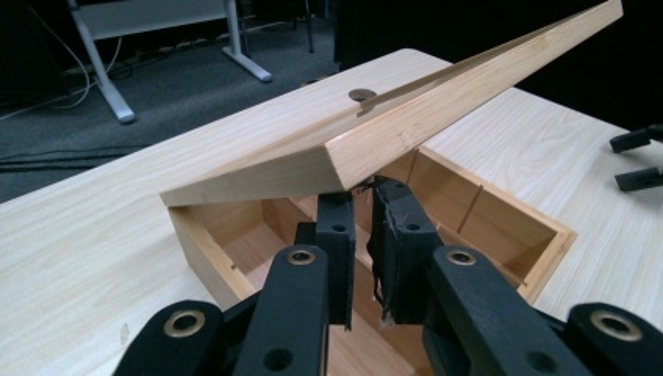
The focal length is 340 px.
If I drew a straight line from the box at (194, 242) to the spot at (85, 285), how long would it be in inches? 5.1
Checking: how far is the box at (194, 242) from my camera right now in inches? 9.6
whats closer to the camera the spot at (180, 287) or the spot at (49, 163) spot at (180, 287)
